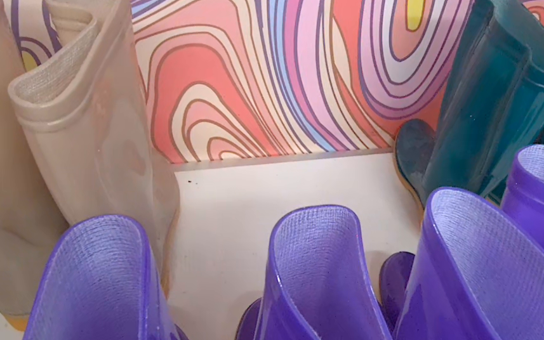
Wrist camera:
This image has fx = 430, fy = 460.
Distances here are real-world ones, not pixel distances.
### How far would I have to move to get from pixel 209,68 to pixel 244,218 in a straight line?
around 18.8 centimeters

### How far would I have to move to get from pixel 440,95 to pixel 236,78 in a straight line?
around 33.2 centimeters

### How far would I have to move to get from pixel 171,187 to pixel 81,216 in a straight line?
around 23.2 centimeters

